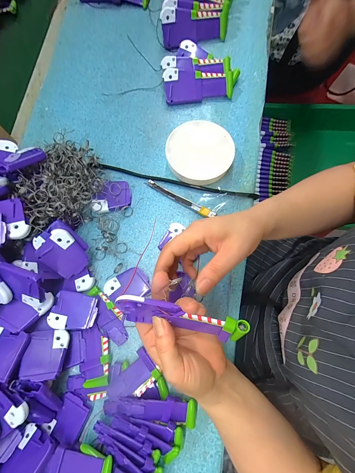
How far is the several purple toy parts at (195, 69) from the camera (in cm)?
39.9
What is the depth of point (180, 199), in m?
0.35
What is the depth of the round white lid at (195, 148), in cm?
36.6
